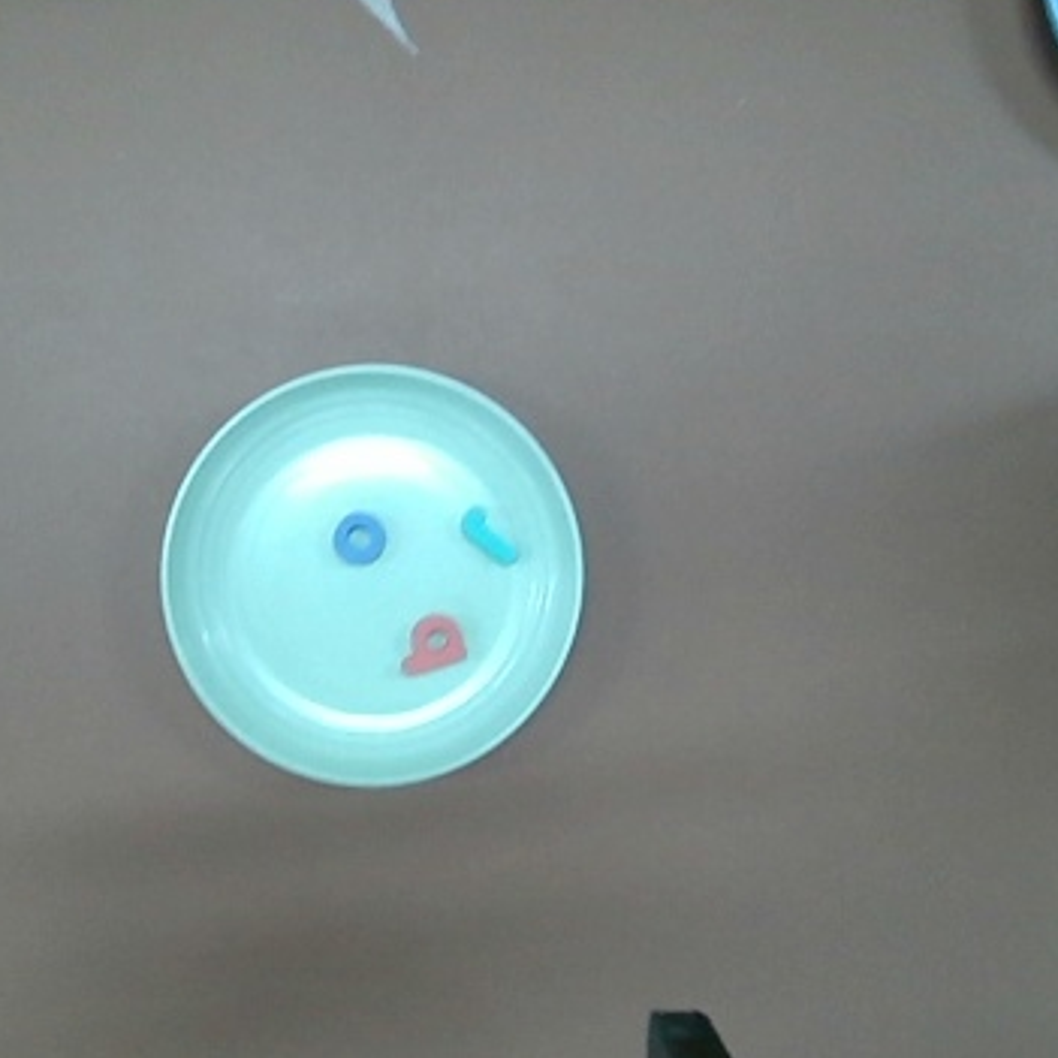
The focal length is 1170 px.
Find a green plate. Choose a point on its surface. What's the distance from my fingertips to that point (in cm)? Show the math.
Where the fingertips would meet: at (306, 1036), depth ≈ 16.4 cm
Green plate: at (281, 616), depth ≈ 56.5 cm
Ahead = object depth − fingertip depth = 56.5 − 16.4 = 40.1 cm
Right of the fingertips ≈ -3.7 cm
Down from the fingertips ≈ -5.2 cm
Straight-line distance = √(ahead² + right² + down²) = √(40.1² + (-3.7)² + (-5.2)²) = 40.6 cm
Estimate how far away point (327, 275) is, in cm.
56.4
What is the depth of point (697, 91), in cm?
56.3
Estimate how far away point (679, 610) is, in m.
0.58
